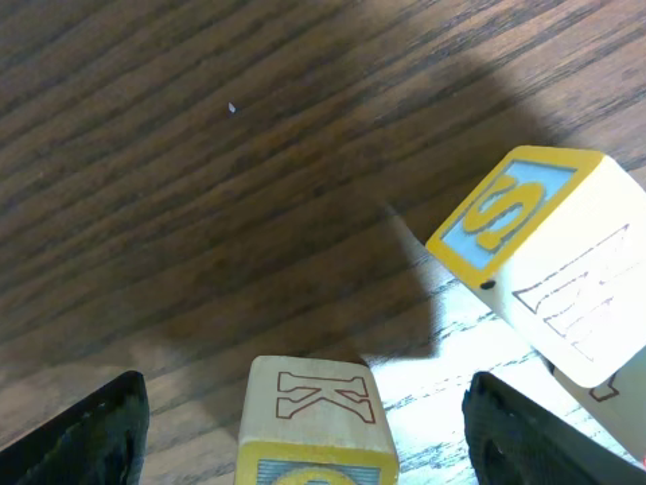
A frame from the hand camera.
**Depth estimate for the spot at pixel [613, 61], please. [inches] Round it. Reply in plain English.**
Along the camera's viewing axis, the spot at pixel [613, 61] is 4 inches out.

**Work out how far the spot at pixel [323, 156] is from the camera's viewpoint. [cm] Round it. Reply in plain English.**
Measured from the camera, the spot at pixel [323, 156] is 9 centimeters away.

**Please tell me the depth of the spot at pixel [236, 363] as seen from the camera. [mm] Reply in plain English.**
In this image, the depth of the spot at pixel [236, 363] is roughly 105 millimeters.

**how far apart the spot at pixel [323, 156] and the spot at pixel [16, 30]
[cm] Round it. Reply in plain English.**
The vector from the spot at pixel [323, 156] to the spot at pixel [16, 30] has a length of 7 centimeters.

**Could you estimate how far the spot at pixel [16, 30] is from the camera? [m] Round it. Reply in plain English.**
Measured from the camera, the spot at pixel [16, 30] is 0.08 meters away.

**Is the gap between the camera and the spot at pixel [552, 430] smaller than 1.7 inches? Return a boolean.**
false

